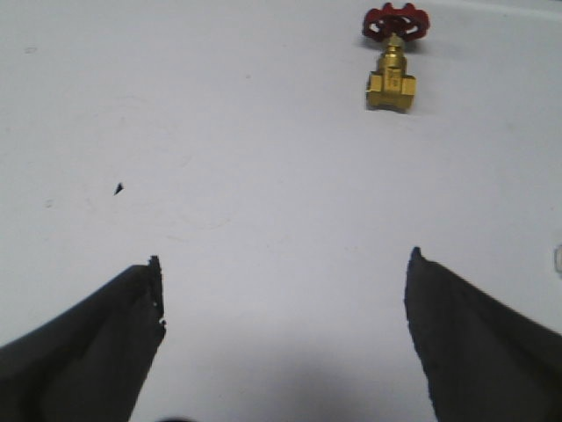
Between pixel column 93, row 177 and pixel column 385, row 388, the object deeper in the scene is pixel column 93, row 177.
The depth of pixel column 203, row 388 is 28.1 centimetres.
Comparing how far pixel column 116, row 170 and pixel column 399, row 400 are from the camera, the nearer is pixel column 399, row 400.
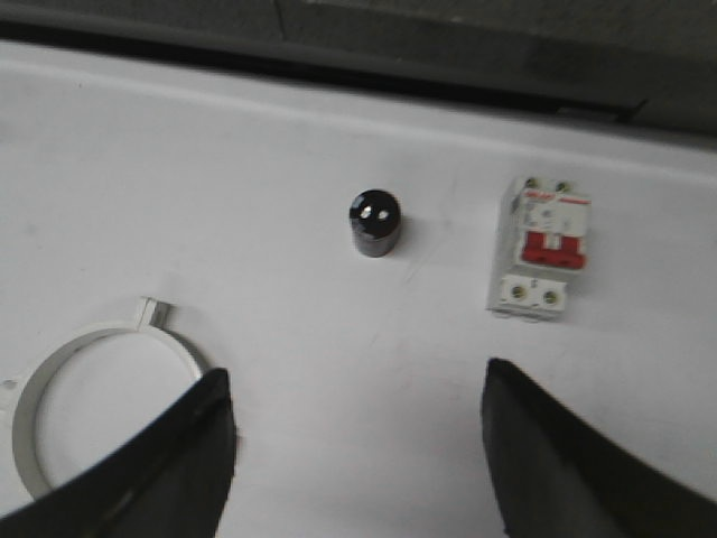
Between pixel column 663, row 138 and pixel column 221, row 472, the object deeper in the scene is pixel column 663, row 138.
The depth of pixel column 324, row 98 is 38.3 centimetres.
Comparing how far pixel column 700, row 367 and pixel column 42, row 135 are from the camera, the nearer is pixel column 700, row 367.
